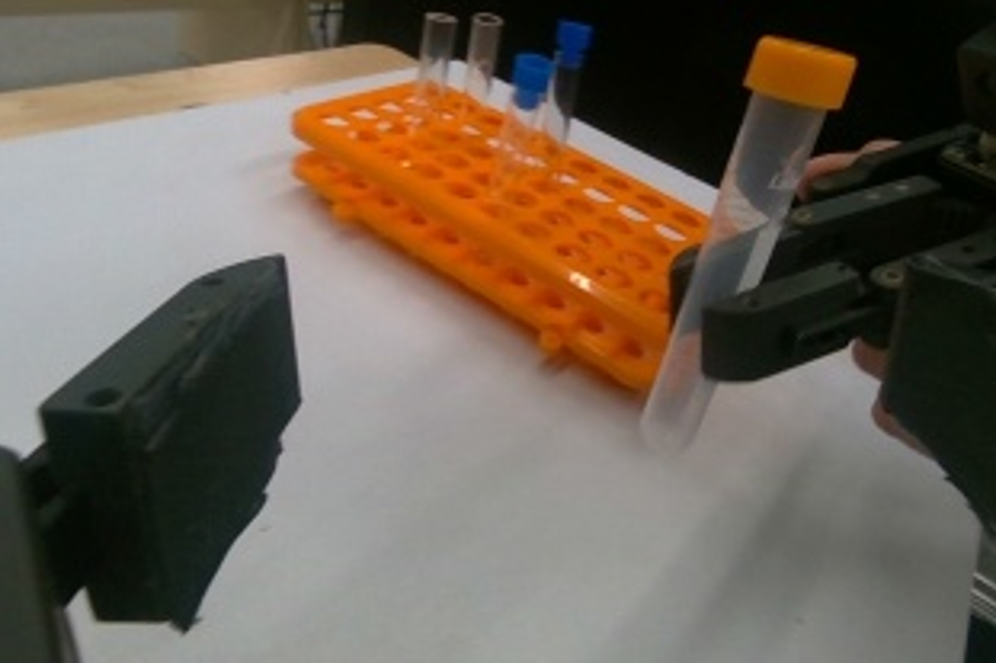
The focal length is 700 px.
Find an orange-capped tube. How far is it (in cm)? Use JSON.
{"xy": [799, 75], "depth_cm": 14.4}
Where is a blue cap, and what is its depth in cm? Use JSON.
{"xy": [571, 30], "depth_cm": 34.2}
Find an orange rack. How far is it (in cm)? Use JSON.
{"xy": [562, 251], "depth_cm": 32.8}
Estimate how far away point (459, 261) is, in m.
0.350
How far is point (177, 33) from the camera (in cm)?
201.3
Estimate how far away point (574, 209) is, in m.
0.368
